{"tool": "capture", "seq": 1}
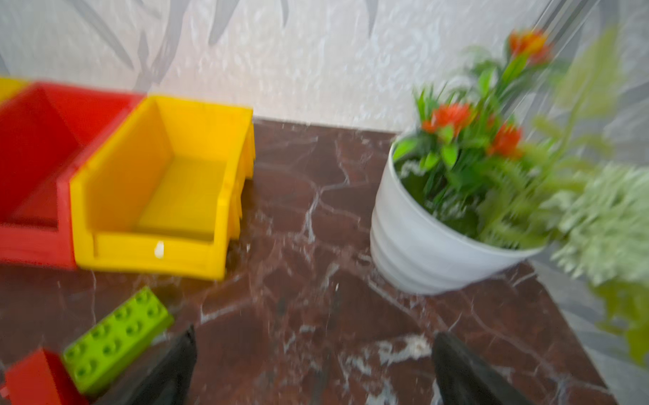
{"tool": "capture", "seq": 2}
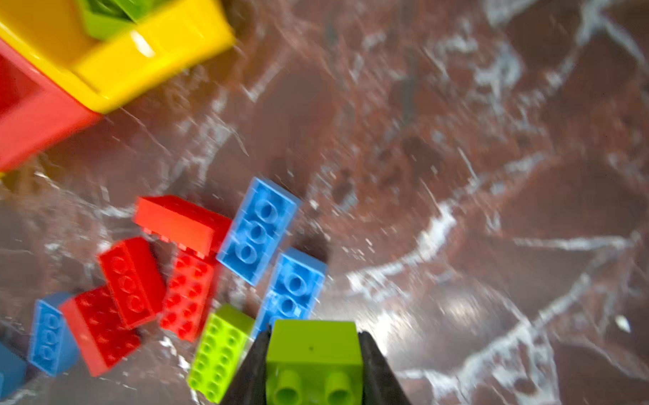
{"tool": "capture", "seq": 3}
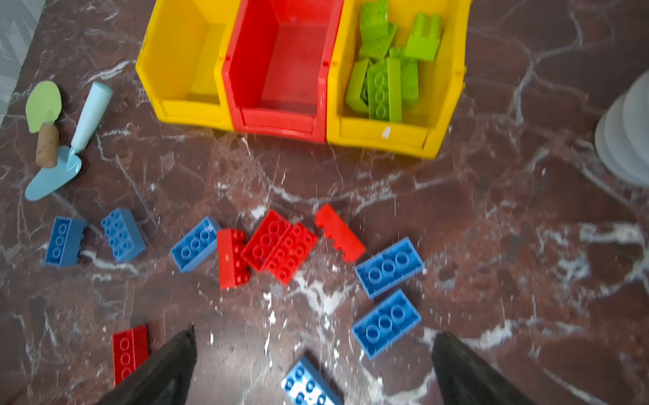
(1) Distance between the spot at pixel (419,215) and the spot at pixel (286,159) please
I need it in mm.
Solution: 177
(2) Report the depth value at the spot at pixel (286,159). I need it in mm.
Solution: 319
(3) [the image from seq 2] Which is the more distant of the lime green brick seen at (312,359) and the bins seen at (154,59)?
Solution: bins
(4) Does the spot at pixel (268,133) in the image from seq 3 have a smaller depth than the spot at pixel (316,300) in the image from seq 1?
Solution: nope
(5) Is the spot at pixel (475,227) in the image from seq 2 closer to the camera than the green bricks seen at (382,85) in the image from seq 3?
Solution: yep
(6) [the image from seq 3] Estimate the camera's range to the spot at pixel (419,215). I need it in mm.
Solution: 284
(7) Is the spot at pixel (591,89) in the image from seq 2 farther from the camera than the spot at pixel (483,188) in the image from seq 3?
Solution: nope
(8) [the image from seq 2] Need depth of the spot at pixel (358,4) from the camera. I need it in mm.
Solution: 165
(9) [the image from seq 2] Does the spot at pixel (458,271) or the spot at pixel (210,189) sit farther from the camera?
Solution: spot at pixel (210,189)
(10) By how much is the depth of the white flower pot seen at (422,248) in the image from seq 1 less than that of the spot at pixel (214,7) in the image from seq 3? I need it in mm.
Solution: 156
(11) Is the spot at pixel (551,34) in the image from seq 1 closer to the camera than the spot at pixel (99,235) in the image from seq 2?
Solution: nope
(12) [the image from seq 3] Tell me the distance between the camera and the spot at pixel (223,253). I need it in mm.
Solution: 278
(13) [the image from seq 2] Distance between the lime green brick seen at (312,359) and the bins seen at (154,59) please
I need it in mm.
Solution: 190
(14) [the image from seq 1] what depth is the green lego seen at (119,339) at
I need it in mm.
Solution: 176
